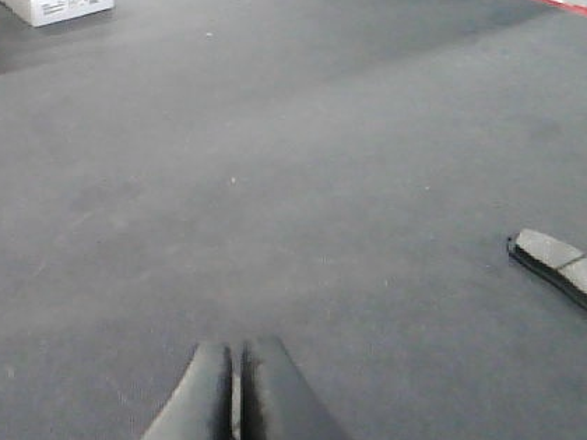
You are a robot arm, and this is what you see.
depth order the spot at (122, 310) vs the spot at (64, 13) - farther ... The spot at (64, 13)
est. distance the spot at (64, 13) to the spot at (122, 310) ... 0.73m
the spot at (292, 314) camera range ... 0.50m
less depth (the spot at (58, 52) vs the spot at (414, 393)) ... The spot at (414, 393)
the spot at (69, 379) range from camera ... 0.45m
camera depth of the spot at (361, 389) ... 0.45m
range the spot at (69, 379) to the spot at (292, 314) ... 0.16m
